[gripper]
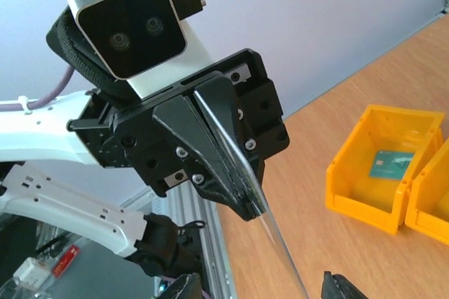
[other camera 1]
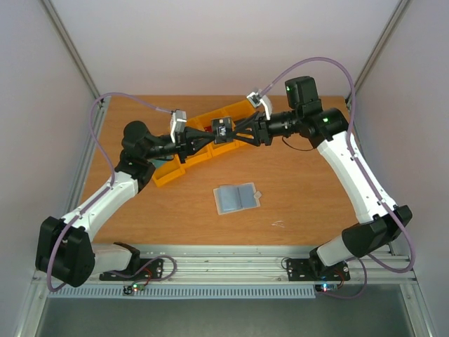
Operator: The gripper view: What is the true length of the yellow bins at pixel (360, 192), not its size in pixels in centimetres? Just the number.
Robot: 18.2
